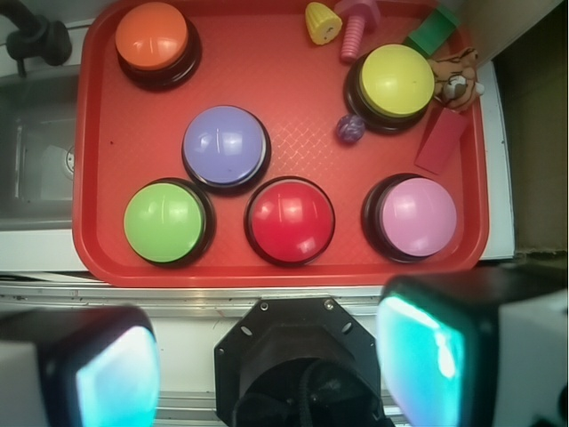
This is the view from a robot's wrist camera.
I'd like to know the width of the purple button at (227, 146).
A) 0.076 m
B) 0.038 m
A) 0.076 m
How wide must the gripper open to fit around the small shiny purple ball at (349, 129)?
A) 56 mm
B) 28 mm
B) 28 mm
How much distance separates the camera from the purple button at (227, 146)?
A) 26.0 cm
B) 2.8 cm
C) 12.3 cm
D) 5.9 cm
A) 26.0 cm
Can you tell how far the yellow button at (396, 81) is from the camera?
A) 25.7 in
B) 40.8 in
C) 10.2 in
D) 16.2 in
C) 10.2 in
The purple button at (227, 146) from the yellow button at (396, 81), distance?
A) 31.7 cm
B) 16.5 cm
B) 16.5 cm
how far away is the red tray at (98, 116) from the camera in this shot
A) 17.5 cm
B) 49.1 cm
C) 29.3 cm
C) 29.3 cm
